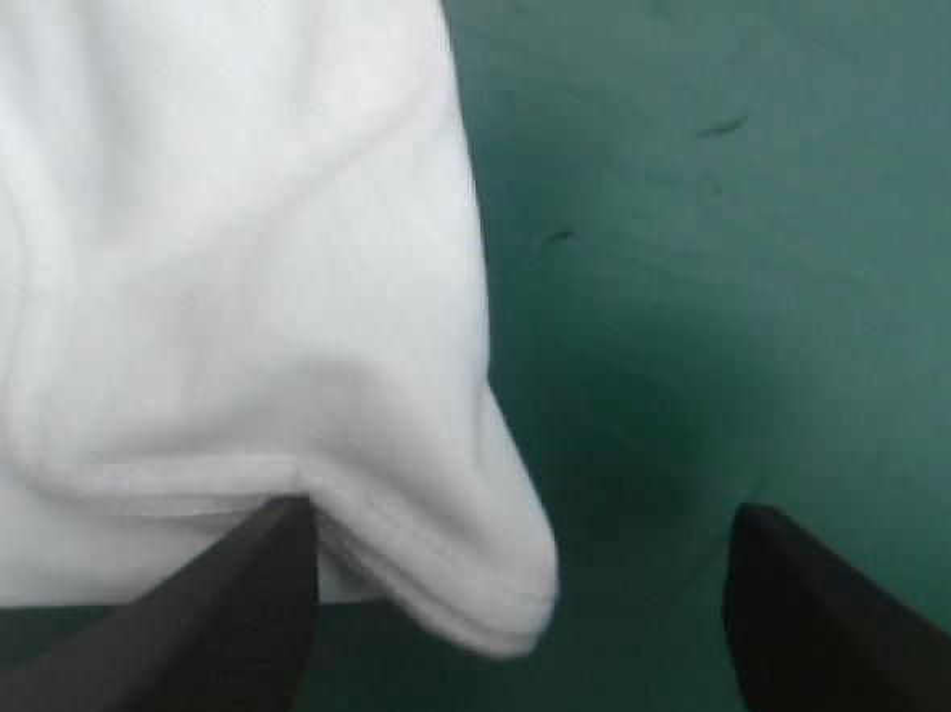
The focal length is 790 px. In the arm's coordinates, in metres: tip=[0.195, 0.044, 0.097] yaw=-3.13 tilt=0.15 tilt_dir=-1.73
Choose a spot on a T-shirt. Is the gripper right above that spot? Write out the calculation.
T-shirt: at (244, 290)
Spot straight below the gripper: (522, 554)
Offset right in the image ≈ -0.042 m
Offset up in the image ≈ 0.039 m
Image right, in the arm's axes = (cos(yaw), sin(yaw)) = (cos(-3.13), sin(-3.13)) = (-1.000, -0.012)
Image up, in the arm's axes = (-sin(yaw), cos(yaw)) = (0.012, -1.000)
Move = offset right × image right + offset up × image up = -0.042 × (-1.000, -0.012) + 0.039 × (0.012, -1.000) = (0.042, -0.038) m
New position = tip + move = (0.195, 0.044) + (0.042, -0.038) = (0.237, 0.006) m
Distance to move = √(0.042² + (-0.038)²) = 0.057 m
Lined up (within 0.02 m)? 0.057 ≥ 0.02, so no
